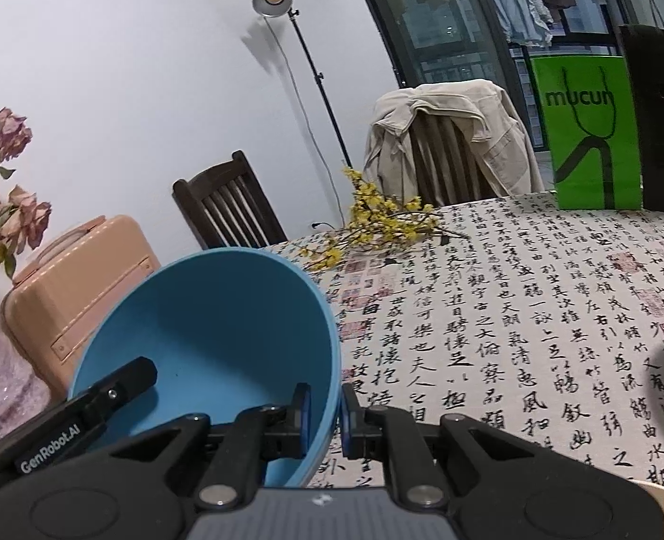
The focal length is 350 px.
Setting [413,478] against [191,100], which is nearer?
[413,478]

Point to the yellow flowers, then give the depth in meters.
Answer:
[384,218], 0.619 meters

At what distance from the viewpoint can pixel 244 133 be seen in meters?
1.41

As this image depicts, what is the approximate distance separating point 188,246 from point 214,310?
884 millimetres

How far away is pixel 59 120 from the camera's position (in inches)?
24.13

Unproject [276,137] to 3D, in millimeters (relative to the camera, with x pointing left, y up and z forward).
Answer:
(274, 677, 1682)

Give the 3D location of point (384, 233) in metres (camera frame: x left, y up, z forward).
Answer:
(-0.094, 0.067, 0.630)

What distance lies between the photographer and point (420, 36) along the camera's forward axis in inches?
67.20

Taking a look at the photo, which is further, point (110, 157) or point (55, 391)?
point (110, 157)

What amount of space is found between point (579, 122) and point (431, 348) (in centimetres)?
46.8

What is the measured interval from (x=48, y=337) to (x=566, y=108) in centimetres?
90.8

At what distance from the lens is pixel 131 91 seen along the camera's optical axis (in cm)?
84.3

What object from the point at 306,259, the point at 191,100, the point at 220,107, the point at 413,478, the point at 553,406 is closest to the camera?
the point at 413,478

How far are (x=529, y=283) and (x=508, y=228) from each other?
7.07 inches

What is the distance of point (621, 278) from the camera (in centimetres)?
34.0

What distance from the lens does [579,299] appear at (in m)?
0.34

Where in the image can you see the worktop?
[488, 322]

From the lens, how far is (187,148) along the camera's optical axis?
1.05 m

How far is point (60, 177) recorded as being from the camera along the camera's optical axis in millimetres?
617
